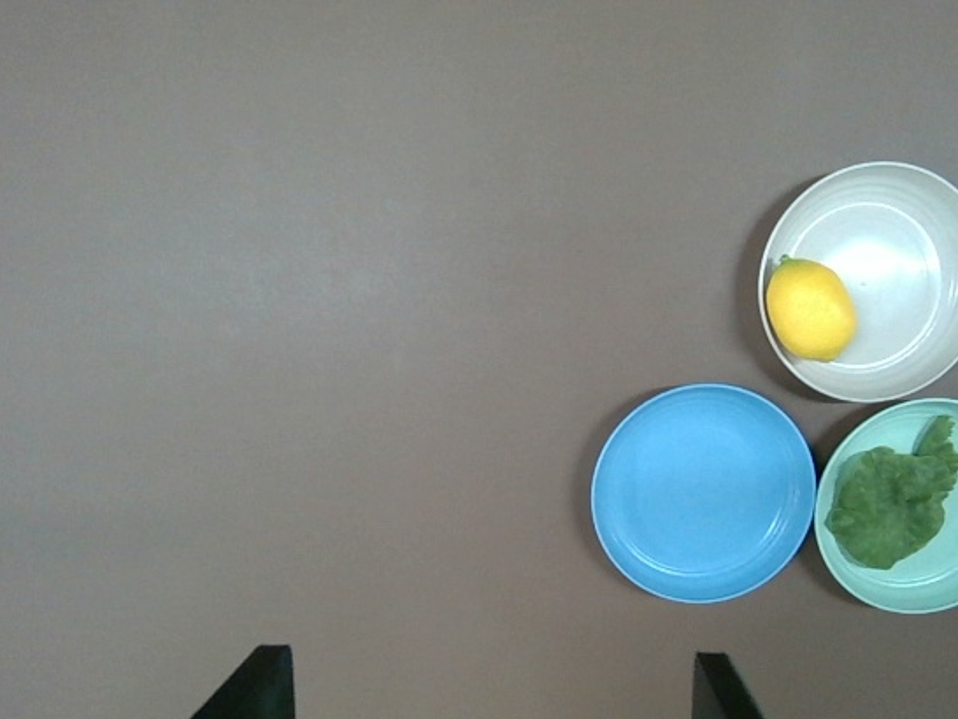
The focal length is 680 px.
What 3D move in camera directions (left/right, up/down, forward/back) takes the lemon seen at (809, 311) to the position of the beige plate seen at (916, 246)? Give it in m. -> right by 0.111, up by 0.064, forward by 0.045
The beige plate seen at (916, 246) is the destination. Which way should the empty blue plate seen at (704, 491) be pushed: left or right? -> right
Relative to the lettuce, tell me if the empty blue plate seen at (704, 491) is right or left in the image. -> left
